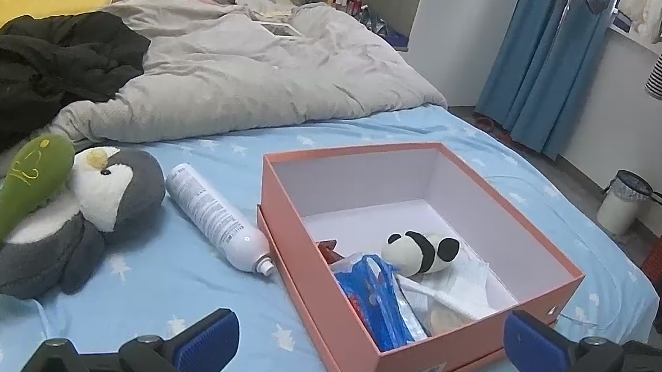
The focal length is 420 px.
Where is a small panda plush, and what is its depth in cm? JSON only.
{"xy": [412, 252], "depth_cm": 56.7}
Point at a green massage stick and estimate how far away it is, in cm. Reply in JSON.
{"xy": [40, 168], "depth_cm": 38.3}
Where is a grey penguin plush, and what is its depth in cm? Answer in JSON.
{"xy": [112, 189], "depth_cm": 46.4}
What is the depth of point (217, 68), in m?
0.78
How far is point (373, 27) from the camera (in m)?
1.98
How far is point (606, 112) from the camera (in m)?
2.10
